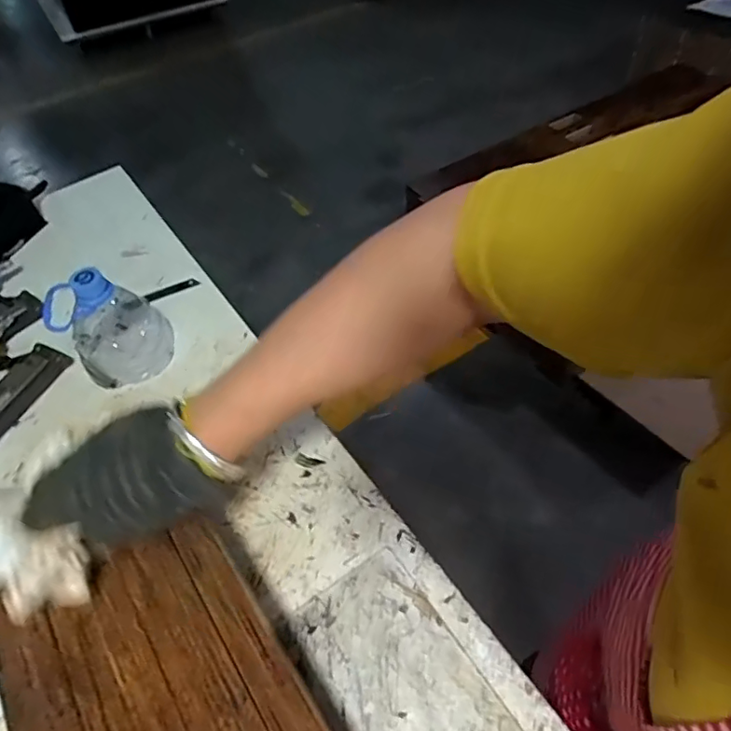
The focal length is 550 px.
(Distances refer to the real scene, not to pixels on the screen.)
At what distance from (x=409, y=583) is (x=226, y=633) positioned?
15.6 cm

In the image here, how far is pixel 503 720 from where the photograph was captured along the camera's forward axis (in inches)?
14.65

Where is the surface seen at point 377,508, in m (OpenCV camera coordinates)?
(0.011, 0.130, 0.495)

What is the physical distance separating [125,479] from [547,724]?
332 mm

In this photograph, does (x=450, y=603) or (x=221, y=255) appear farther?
(x=221, y=255)

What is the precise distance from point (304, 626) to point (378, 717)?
8.3 centimetres

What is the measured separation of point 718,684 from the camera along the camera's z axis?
196mm

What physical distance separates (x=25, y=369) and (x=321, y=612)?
438 mm

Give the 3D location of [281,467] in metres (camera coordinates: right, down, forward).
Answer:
(-0.082, 0.099, 0.531)

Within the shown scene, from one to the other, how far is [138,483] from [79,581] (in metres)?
0.070

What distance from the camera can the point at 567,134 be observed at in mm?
1823

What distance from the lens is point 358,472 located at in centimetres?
51.8

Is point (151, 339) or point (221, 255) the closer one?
point (151, 339)

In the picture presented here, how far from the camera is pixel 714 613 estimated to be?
0.198 metres

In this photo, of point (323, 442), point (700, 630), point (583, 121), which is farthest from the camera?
point (583, 121)

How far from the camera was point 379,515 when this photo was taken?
1.605 ft

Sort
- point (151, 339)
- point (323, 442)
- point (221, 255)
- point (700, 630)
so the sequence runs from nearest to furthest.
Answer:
point (700, 630)
point (323, 442)
point (151, 339)
point (221, 255)

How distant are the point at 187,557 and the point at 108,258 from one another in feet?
1.942

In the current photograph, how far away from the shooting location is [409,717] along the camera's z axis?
0.378m

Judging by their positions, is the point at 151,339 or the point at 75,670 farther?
the point at 151,339

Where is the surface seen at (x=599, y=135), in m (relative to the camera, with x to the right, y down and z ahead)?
(0.775, -0.763, 1.812)

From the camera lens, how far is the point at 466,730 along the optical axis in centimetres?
37.0

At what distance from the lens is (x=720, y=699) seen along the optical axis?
0.194 metres
